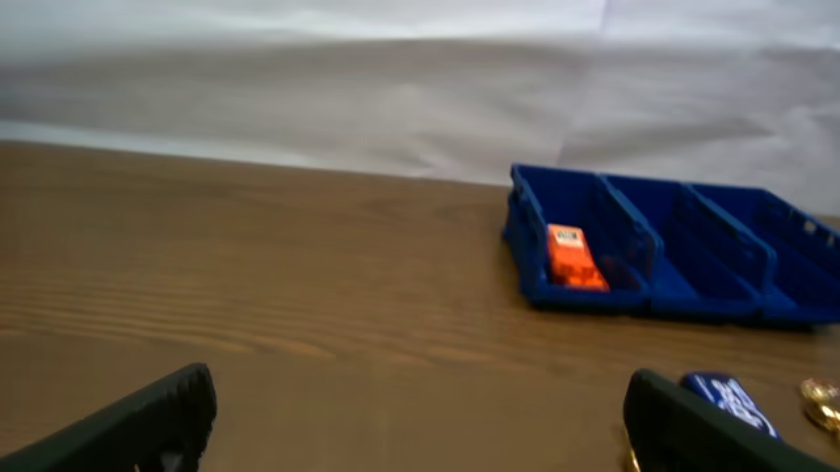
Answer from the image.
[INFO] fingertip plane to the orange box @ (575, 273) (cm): 26.9
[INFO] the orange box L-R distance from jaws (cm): 13.2 right
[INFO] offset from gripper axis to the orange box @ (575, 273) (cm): 13.2 right, 12.8 down
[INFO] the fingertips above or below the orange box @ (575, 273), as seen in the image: below
